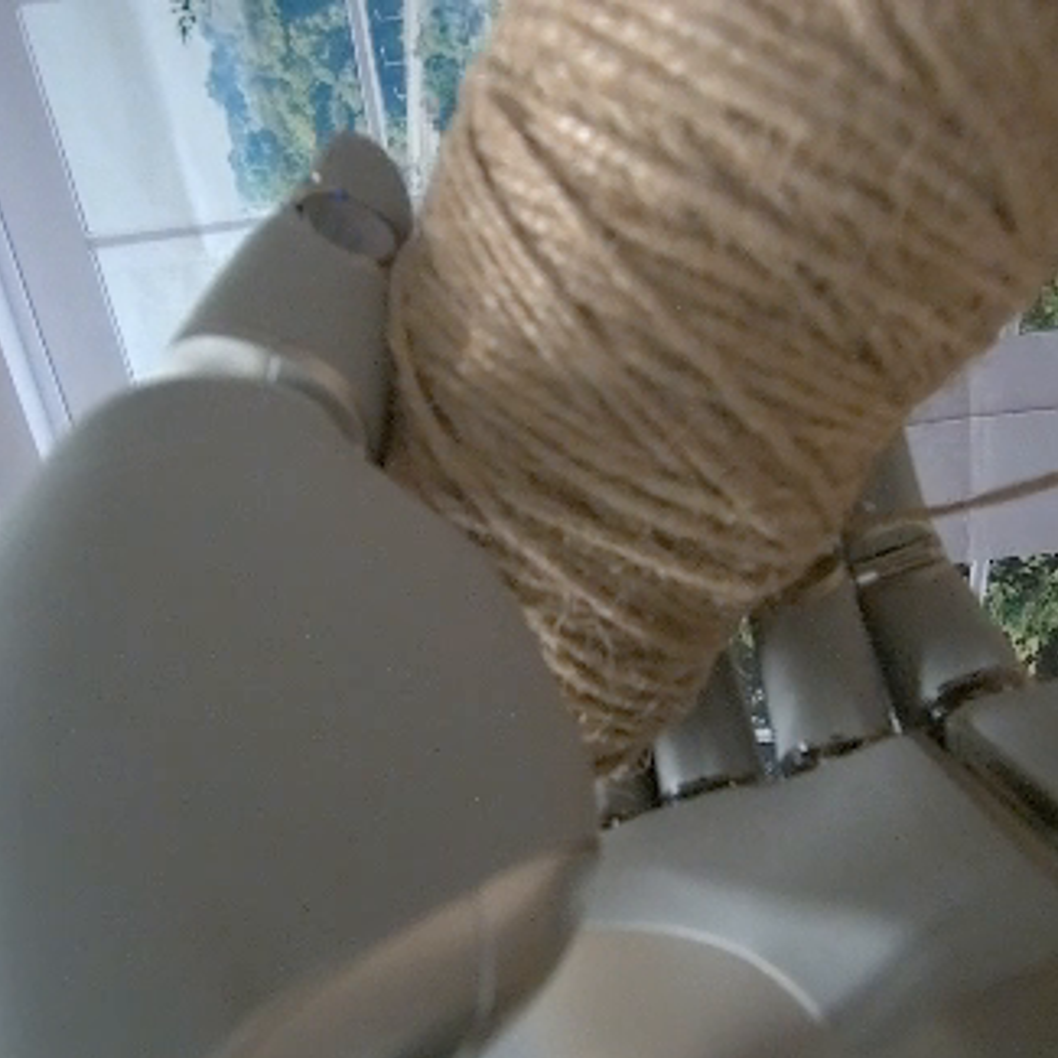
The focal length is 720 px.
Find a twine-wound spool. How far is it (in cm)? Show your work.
Location: (730, 310)
Opposite edges: (479, 57), (909, 410)
Apparent size = sqrt((909 - 479)^2 + (410 - 57)^2) = 556 px
True size: about 5.6 cm
Depth = focal length * true size / apparent size = 720 * 5.6 / 556 = 7.3 cm
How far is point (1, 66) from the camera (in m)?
0.44
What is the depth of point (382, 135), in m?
0.45
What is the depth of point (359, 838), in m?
0.05
